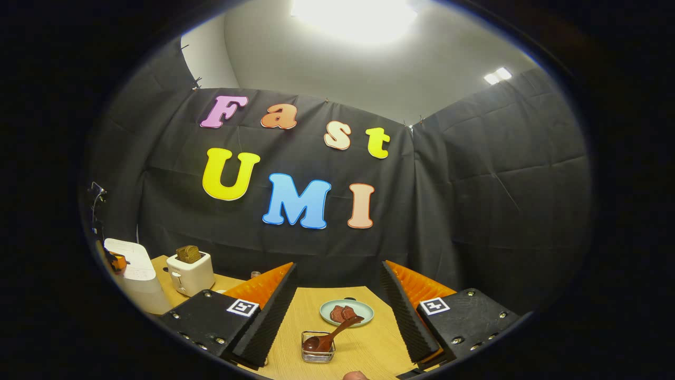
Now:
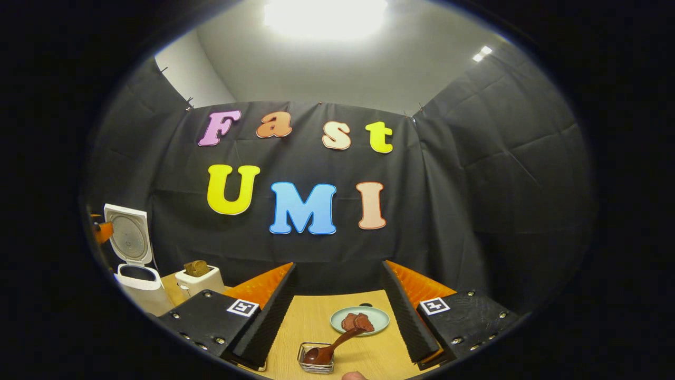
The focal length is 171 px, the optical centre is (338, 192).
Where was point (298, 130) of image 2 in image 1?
[302, 124]
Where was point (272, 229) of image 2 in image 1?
[265, 218]
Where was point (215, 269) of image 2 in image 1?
[206, 255]
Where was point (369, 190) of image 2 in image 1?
[361, 191]
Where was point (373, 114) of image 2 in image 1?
[375, 120]
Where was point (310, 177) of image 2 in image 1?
[308, 172]
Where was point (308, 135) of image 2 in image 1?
[311, 131]
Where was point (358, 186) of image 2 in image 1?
[352, 186]
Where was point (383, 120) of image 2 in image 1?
[383, 126]
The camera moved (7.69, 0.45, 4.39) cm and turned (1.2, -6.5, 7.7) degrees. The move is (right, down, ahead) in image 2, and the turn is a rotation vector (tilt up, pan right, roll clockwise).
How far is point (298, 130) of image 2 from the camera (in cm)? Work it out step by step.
Same point in image 1: (302, 124)
Lens distortion: too large to triangulate
Estimated depth ≈ 102.9 cm
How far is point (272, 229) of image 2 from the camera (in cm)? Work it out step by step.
Same point in image 1: (265, 218)
Lens distortion: too large to triangulate
Estimated depth ≈ 82.6 cm
